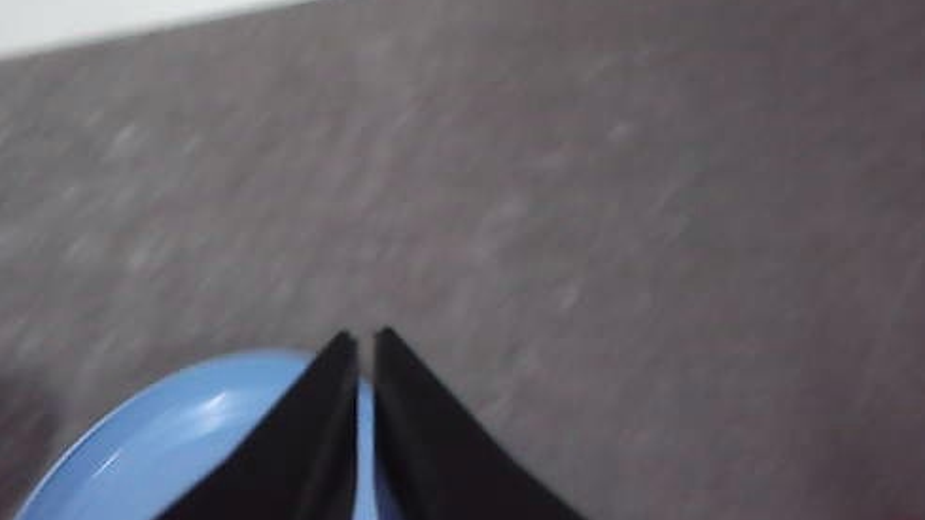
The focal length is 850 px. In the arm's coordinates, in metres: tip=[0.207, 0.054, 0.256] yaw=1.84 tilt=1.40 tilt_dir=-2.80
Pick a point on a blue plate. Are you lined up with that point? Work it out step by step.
Blue plate: pixel (148, 486)
Spot straight below the gripper: below the picture
Gap right in the picture: about -0.190 m
Gap up in the picture: about 0.178 m
Picture right, in the arm's axes = (cos(yaw), sin(yaw)) = (cos(1.84), sin(1.84)) = (-0.266, 0.964)
Picture up, in the arm's axes = (-sin(yaw), cos(yaw)) = (-0.964, -0.266)
Move = gap right * picture right + gap up * picture up = -0.190 * (-0.266, 0.964) + 0.178 * (-0.964, -0.266) = (-0.121, -0.231) m
Goal = tip + move = (0.207, 0.054) + (-0.121, -0.231) = (0.086, -0.177) m
Distance to move = sqrt((-0.121)^2 + (-0.231)^2) = 0.261 m
Lined up (within 0.02 m)? 0.261 >= 0.02, so no
